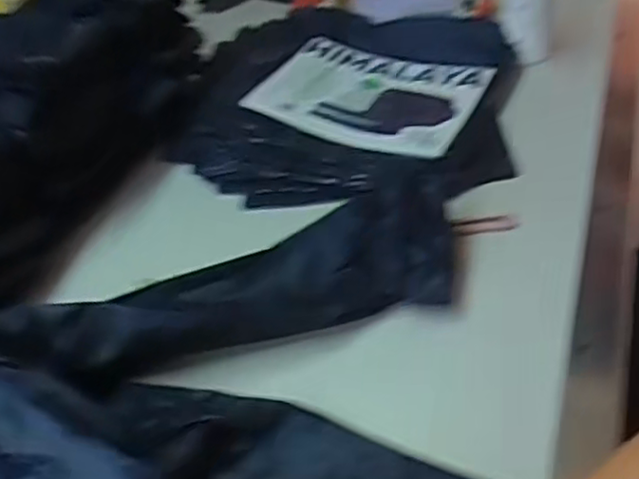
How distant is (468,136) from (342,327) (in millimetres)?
332

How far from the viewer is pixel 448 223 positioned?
792 millimetres

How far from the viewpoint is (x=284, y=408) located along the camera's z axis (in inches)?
24.20

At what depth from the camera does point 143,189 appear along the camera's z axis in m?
0.923

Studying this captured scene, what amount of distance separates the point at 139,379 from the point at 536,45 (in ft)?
2.574

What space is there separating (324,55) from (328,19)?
11.0cm

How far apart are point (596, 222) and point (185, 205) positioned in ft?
1.650

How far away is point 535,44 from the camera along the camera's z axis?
109.2 centimetres

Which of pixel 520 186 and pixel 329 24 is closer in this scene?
pixel 520 186

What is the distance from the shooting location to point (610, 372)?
0.672 metres

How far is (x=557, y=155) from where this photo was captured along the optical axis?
0.909 m

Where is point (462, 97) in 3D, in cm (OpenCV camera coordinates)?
(19.9, -19.7, 97.7)

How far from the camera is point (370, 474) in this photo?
0.582 m

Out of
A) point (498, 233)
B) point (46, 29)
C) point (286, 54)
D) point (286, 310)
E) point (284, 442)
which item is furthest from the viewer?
point (286, 54)

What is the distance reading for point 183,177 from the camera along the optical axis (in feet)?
3.043

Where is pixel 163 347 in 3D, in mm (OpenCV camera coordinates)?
(-147, 102, 671)

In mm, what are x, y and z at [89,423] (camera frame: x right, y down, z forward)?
(-191, 153, 593)

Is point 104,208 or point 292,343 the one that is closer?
point 292,343

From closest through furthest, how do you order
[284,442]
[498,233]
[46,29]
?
[284,442], [498,233], [46,29]

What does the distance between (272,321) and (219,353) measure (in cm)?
5.9

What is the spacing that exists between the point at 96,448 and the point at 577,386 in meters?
0.432

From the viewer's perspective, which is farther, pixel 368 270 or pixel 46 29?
pixel 46 29

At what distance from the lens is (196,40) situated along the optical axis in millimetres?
1050
